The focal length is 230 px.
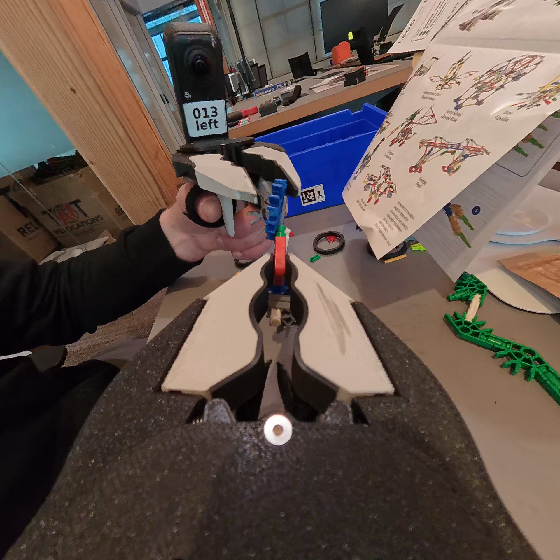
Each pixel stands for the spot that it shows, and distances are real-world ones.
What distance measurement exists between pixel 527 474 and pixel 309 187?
378 millimetres

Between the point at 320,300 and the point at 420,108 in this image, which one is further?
the point at 420,108

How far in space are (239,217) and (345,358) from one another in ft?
0.62

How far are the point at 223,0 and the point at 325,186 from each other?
6961 mm

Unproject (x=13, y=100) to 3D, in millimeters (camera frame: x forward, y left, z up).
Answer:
(1693, 1917, 1295)

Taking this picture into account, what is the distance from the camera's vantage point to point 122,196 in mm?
744

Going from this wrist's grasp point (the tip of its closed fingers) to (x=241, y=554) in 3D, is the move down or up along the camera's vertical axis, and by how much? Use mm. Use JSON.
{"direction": "down", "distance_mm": 57}

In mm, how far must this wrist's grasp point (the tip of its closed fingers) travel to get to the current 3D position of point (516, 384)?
187

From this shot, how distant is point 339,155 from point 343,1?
20.672 feet

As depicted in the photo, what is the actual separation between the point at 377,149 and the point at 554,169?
0.981 feet

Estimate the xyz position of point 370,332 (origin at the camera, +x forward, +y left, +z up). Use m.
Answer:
(0.082, -0.031, -0.018)

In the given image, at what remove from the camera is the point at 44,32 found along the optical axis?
50.8 centimetres

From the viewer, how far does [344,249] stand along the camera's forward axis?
1.059ft

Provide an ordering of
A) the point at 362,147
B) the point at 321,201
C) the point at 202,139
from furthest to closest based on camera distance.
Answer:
the point at 321,201 > the point at 362,147 > the point at 202,139

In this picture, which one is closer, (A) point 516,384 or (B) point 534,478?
(B) point 534,478

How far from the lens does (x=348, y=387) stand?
6.4cm

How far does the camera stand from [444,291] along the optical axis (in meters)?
0.23

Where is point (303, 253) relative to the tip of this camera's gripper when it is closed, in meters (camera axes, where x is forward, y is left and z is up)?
(0.188, -0.034, 0.024)

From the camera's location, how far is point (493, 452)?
0.14m

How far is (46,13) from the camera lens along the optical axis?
491mm

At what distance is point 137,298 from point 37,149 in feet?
8.01

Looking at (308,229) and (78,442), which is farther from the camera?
(308,229)

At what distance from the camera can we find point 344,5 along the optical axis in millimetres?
4269

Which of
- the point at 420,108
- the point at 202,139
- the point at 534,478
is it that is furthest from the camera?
the point at 202,139

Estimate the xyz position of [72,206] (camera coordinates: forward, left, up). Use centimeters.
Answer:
(242.2, 213.9, 76.2)

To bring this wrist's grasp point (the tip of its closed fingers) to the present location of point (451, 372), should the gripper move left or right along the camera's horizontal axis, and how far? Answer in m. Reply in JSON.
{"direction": "right", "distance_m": 0.131}

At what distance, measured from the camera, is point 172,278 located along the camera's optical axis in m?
0.32
